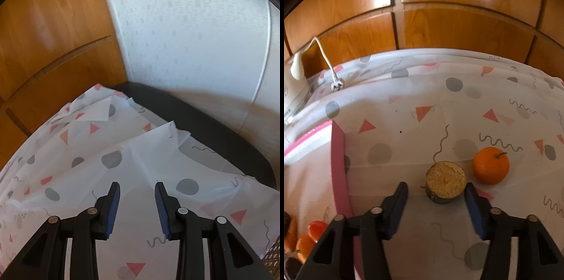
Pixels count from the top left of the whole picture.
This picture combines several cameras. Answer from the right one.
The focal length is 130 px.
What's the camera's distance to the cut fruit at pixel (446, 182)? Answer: 4.2 inches
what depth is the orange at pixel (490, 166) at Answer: 4.2 inches
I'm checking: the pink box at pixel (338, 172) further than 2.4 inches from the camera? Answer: yep
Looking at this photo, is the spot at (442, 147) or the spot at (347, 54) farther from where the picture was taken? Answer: the spot at (347, 54)
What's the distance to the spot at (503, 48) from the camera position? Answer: 10.1 inches
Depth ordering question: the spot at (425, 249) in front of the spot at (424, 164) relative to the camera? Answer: yep
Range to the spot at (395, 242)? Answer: 3.7 inches
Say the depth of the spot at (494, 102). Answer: 7.9 inches
